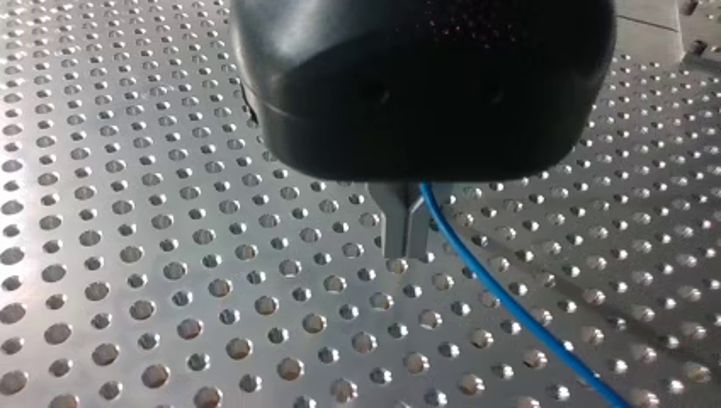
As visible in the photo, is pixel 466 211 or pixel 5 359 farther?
pixel 466 211

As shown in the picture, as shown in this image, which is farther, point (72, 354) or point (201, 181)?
point (201, 181)

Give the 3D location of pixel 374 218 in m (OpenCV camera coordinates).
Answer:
(0.004, -0.001, 0.238)

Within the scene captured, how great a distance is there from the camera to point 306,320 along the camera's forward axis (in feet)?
0.651

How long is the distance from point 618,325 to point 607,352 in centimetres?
1.5

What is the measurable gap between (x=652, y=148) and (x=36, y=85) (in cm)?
34.3

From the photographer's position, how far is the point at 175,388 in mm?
174

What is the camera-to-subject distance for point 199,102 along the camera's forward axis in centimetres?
28.4

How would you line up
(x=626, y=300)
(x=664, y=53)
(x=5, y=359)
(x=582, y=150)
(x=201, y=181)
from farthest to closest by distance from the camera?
(x=664, y=53), (x=582, y=150), (x=201, y=181), (x=626, y=300), (x=5, y=359)

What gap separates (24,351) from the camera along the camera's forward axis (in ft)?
0.583

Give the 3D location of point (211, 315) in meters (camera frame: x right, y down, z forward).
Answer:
(-0.058, 0.036, 0.195)

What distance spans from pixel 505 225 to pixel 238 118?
15.0cm

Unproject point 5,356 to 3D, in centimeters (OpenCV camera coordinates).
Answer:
(-12.3, 4.6, 17.6)

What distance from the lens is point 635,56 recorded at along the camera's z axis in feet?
1.211

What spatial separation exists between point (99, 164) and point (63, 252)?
0.054m

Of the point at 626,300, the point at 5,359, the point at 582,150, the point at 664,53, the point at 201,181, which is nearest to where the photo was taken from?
the point at 5,359

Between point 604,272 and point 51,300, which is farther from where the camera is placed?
point 604,272

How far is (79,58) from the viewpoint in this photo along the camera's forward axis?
0.302m

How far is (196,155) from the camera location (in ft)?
0.837

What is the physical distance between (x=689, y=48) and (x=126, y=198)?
0.389 meters

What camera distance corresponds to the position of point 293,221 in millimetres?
231

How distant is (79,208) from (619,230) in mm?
246

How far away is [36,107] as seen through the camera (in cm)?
26.9
